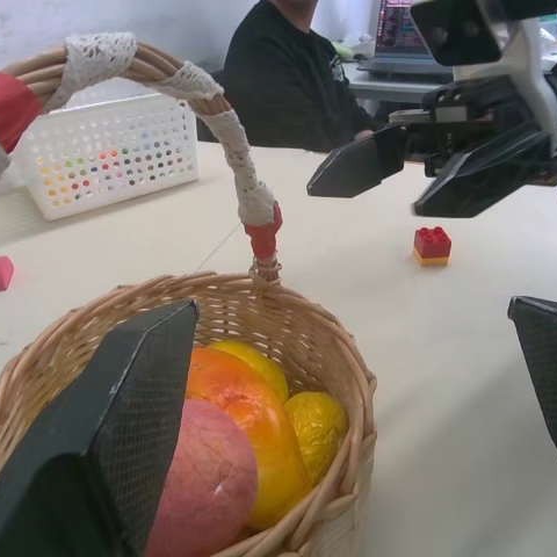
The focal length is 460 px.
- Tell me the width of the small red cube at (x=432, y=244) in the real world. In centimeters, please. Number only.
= 4.0
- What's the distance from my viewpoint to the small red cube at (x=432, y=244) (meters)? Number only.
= 0.486
